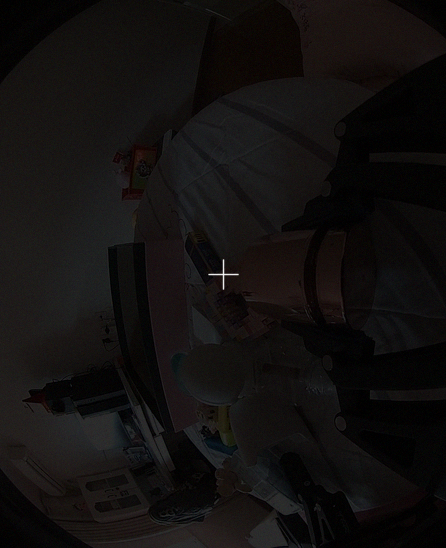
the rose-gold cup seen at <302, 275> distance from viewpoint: 8 centimeters
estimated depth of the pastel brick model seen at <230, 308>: 14 centimeters
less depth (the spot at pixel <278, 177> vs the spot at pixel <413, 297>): the spot at pixel <413, 297>
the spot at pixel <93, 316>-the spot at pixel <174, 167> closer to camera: the spot at pixel <174, 167>
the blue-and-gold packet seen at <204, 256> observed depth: 18 centimeters
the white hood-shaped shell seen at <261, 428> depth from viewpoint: 11 centimeters
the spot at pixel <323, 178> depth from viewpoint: 10 centimeters
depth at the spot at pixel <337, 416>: 6 centimeters
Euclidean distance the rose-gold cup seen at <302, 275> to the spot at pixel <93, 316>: 144 centimeters
